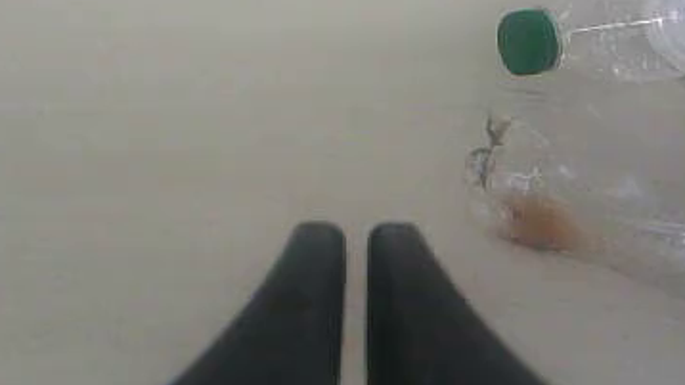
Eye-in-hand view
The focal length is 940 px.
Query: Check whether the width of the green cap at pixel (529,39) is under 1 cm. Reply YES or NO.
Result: NO.
